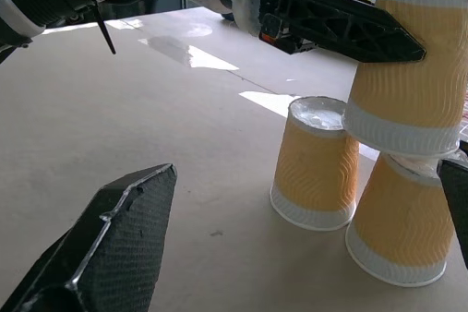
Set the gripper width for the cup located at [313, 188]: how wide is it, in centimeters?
6.0 cm
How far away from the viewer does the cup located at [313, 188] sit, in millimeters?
268 mm
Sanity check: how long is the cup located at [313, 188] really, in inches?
4.0 in
